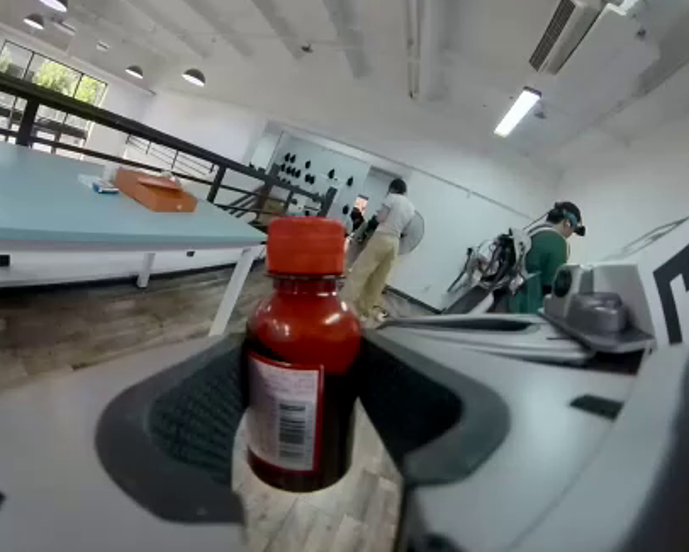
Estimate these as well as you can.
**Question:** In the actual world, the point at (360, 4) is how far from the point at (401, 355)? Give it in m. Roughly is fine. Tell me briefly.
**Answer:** Straight line: 4.1 m.

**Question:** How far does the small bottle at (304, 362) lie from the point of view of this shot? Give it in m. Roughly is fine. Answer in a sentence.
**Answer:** I'd estimate 0.1 m.

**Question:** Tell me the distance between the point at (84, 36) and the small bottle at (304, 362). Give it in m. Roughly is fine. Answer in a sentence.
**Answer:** My estimate is 7.2 m.

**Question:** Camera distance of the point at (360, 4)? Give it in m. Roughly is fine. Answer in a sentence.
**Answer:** I'd say 2.2 m.

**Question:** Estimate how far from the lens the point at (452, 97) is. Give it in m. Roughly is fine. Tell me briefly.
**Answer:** 3.7 m from the camera.

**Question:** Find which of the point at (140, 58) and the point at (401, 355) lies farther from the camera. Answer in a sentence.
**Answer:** The more distant is the point at (140, 58).

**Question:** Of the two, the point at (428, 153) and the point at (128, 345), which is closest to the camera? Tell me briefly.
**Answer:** Going with the point at (128, 345).

